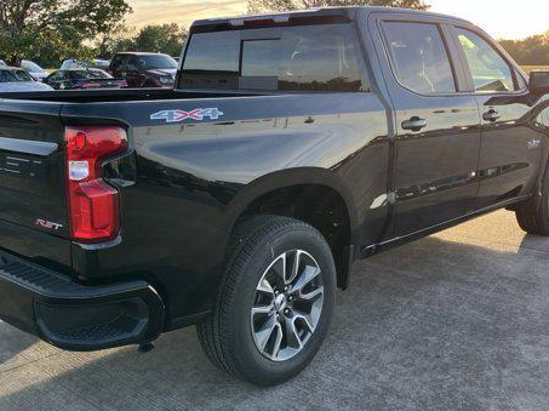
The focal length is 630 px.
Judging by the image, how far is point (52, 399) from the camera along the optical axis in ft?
9.85

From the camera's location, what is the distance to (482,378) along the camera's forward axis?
129 inches

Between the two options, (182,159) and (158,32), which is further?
(158,32)

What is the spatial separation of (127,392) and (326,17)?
2.41 m

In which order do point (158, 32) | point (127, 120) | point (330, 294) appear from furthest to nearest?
point (158, 32) > point (330, 294) > point (127, 120)

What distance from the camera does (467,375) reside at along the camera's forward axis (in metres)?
3.31

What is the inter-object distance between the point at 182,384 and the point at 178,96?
2169mm

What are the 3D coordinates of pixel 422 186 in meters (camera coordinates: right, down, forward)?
(0.93, -0.12, 4.03)

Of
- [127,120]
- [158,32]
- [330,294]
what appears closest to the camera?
[127,120]

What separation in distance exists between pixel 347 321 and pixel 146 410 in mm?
1488

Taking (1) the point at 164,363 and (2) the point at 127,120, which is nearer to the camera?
(2) the point at 127,120

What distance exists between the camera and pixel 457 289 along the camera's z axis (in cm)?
454

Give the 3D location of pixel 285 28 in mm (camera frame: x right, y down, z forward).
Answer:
(69, -1127, 3984)

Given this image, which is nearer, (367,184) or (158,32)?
(367,184)

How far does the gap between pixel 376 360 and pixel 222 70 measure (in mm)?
2236

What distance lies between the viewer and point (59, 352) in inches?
137

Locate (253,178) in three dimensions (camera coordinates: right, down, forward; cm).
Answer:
(-10, -12, 287)

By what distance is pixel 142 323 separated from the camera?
2.56 m

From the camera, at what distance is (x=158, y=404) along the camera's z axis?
3003mm

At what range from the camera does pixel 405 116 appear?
3777 millimetres

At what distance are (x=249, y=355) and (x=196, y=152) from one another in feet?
3.31

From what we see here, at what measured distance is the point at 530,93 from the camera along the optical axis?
5.12 m

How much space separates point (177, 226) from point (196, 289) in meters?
0.32
